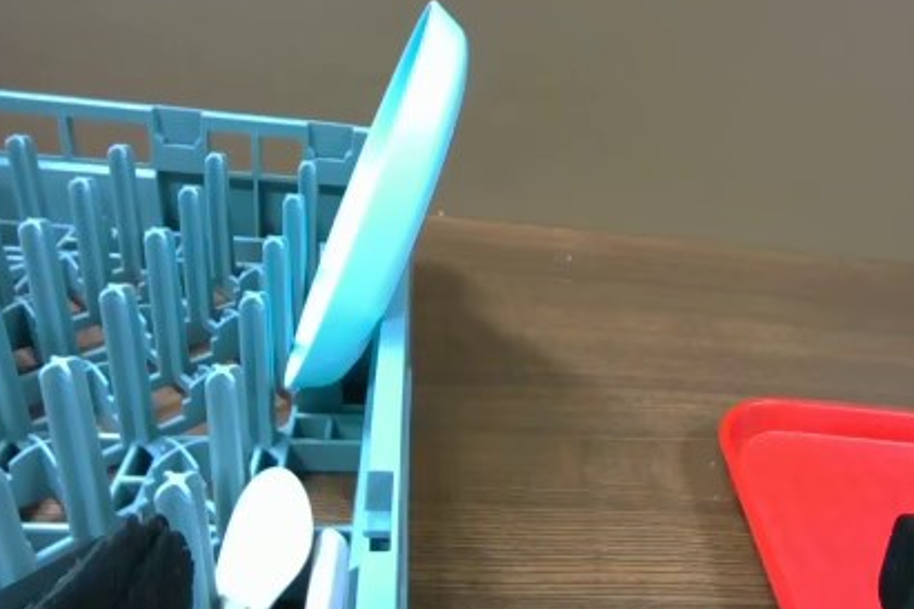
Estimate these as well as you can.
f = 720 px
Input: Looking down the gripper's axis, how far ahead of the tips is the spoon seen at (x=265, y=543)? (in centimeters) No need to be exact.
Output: 11 centimeters.
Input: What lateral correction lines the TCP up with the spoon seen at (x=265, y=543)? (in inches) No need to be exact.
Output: 4 inches left.
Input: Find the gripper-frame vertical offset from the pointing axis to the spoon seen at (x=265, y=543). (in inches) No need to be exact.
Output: 4 inches down.
